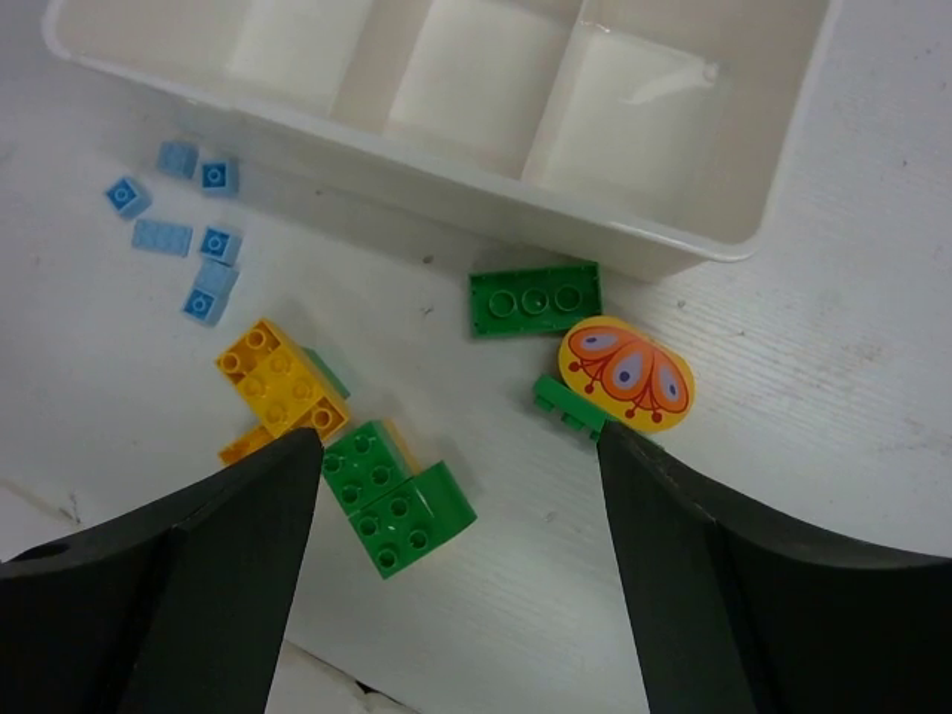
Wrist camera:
When carrying the light blue lego at [176, 162] past obstacles, does the arm need less clearance than with the yellow lego at [286, 390]?
Answer:
yes
If a short strip of tape had to go all the way around its width, which is it more likely to reach around, the light blue lego at [176, 162] or the yellow lego at [286, 390]?
Answer:
the light blue lego
Suppose the yellow lego at [286, 390] stays put and the blue brick at [130, 200] gets nudged away from it. Seen from the camera, does the blue brick at [130, 200] slide right or left?
Answer:
left
Sweeping your eyes right to left across the picture, which one do you see second, the blue brick at [130, 200] or the yellow lego at [286, 390]?
Answer:
the blue brick
